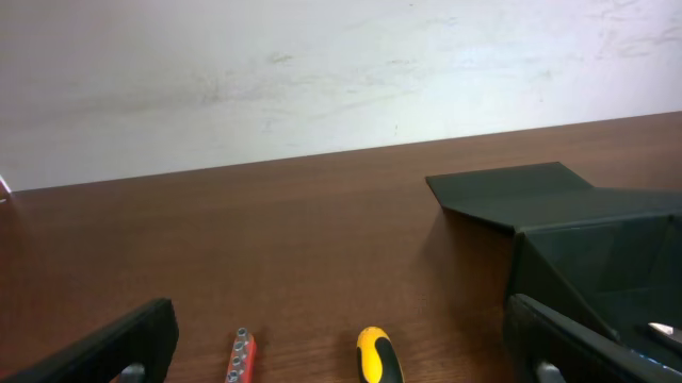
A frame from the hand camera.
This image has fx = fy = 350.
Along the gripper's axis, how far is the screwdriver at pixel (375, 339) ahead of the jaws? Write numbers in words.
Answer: eleven centimetres
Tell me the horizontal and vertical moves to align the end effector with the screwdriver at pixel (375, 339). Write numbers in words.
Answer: right: two centimetres / down: fourteen centimetres
